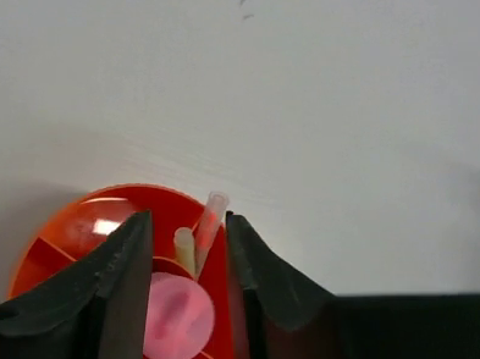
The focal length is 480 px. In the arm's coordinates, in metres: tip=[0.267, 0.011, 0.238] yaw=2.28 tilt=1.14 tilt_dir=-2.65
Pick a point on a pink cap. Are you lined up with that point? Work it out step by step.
Pink cap: pixel (181, 309)
Going straight down, the gripper lands at: (71, 252)
Offset right in the image ≈ 0.032 m
Offset up in the image ≈ -0.032 m
Image right, in the arm's axes = (cos(yaw), sin(yaw)) = (cos(2.28), sin(2.28)) = (-0.651, 0.759)
Image up, in the arm's axes = (-sin(yaw), cos(yaw)) = (-0.759, -0.651)
Move = offset right × image right + offset up × image up = 0.032 × (-0.651, 0.759) + (-0.032) × (-0.759, -0.651) = (0.003, 0.045) m
Goal = tip + move = (0.267, 0.011) + (0.003, 0.045) = (0.270, 0.056) m
Length of the move = √(0.003² + 0.045²) = 0.045 m
Lined up (within 0.02 m)? 0.045 ≥ 0.02, so no
